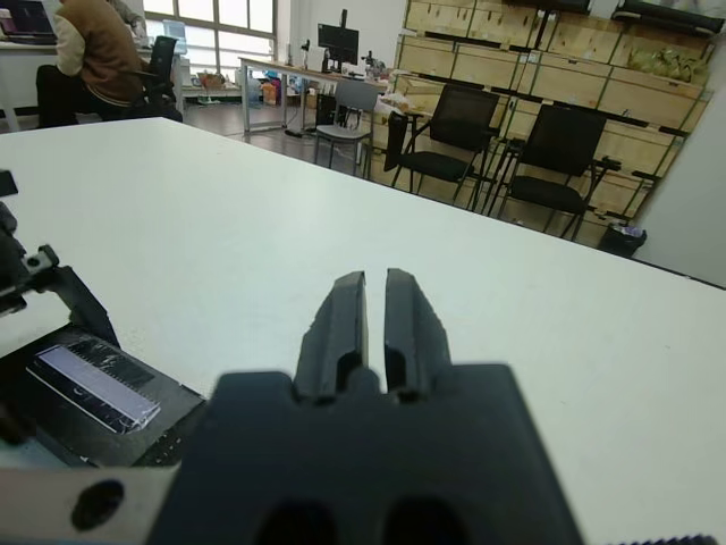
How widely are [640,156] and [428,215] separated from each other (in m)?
2.457

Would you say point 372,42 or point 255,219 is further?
point 372,42

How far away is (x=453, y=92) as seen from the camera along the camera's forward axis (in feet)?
8.309

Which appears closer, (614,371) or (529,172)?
(614,371)

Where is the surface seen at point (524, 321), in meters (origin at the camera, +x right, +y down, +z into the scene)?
(0.159, 0.032, 0.355)

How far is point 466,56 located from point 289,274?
10.417 ft

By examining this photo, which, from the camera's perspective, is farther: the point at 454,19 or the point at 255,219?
the point at 454,19

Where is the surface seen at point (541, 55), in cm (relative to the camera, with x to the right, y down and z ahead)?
(113.9, -161.1, 227.1)

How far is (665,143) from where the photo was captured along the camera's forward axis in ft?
6.970

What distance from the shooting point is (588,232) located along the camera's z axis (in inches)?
97.89

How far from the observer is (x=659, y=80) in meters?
2.032

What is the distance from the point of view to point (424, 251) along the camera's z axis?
17.95 inches

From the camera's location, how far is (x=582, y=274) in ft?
1.555

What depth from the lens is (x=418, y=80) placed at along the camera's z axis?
9.753ft

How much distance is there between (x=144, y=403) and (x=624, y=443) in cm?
31.9

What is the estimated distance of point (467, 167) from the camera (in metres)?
2.400

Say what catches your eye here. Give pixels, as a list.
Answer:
- person [85,58]

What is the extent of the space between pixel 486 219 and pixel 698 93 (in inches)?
98.09
